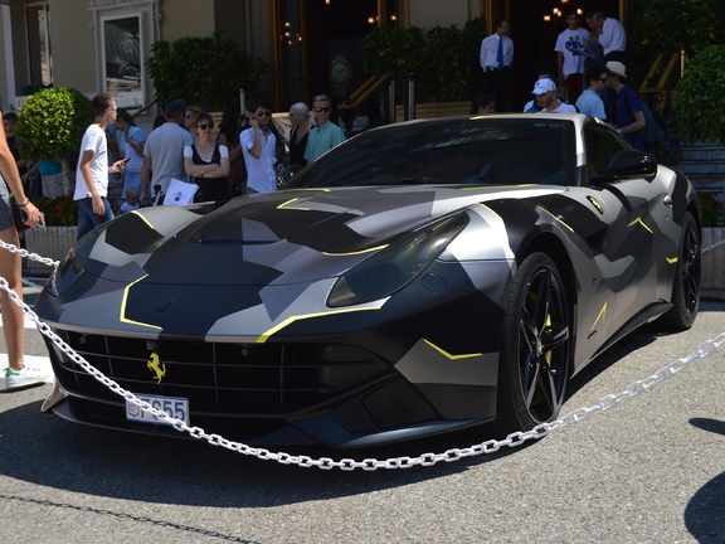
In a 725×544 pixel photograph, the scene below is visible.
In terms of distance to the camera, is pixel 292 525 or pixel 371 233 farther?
pixel 371 233

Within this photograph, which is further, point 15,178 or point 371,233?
point 15,178

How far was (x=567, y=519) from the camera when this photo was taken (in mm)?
3207

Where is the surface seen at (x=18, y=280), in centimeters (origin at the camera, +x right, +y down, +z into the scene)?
(-181, 4, 525)

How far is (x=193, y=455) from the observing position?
4026mm

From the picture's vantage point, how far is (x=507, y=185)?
4627 mm

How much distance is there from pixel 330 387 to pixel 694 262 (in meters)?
3.68

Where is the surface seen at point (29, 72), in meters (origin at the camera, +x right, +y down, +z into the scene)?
(-7.55, -4.52, 22.67)

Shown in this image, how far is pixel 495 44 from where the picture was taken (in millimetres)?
14333

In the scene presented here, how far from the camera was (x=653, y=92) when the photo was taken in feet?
43.2

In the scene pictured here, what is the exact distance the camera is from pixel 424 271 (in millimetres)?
3579

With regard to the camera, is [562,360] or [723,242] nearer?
[562,360]

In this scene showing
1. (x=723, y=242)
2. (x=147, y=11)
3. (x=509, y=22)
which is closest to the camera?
(x=723, y=242)

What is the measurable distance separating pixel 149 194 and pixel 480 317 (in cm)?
737

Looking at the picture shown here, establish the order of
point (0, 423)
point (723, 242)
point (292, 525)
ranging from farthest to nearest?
1. point (723, 242)
2. point (0, 423)
3. point (292, 525)

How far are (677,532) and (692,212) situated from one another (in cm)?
365

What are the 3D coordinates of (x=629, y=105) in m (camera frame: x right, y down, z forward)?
(2.59, -1.61, 9.69)

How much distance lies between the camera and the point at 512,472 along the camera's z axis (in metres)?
3.66

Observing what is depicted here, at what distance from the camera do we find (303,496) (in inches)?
138

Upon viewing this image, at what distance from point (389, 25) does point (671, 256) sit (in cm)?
1269

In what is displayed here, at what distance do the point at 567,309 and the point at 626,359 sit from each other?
1.50 m

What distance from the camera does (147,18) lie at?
1929 cm

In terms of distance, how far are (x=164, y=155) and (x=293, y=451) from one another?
6129mm
